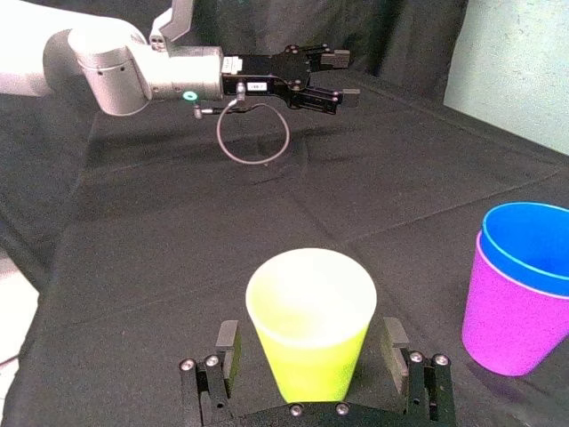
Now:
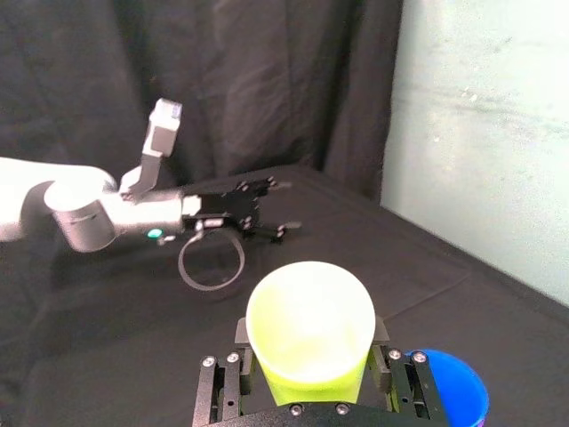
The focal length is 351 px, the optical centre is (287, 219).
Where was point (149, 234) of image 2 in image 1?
[185, 95]
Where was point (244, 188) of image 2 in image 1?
[295, 51]
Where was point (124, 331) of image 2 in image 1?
[158, 204]
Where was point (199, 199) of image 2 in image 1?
[241, 60]
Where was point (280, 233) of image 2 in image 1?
[335, 98]
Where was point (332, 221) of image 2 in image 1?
[389, 117]
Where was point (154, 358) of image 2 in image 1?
[188, 229]
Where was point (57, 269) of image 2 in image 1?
[92, 152]
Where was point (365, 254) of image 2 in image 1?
[428, 148]
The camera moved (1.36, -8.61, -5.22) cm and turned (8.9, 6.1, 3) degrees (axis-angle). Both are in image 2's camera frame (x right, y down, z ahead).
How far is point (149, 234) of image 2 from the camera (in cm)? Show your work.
In image 1: (185, 95)
Lens distortion: small
Corrected for the turn = (185, 95) rotated by (-8.9, -6.1, -3) degrees = (143, 157)
Parallax in y = 157 - 234 = -77 px
Pixels from centre = 157 - 219 = -62 px
Depth = (focal length · move down - pixels from centre · move ahead) / parallax = (351 · (-8.61) - (-62) · (-5.22)) / (-77) = (-3022.11 - 323.64) / (-77) = -3345.75 / (-77) = 43.5 cm
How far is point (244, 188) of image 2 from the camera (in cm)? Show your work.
In image 1: (295, 51)
Lens distortion: small
Corrected for the turn = (295, 51) rotated by (-8.9, -6.1, -3) degrees = (251, 114)
Parallax in y = 114 - 188 = -74 px
Pixels from centre = 114 - 219 = -105 px
Depth = (focal length · move down - pixels from centre · move ahead) / parallax = (351 · (-8.61) - (-105) · (-5.22)) / (-74) = (-3022.11 - 548.1) / (-74) = -3570.21 / (-74) = 48.2 cm
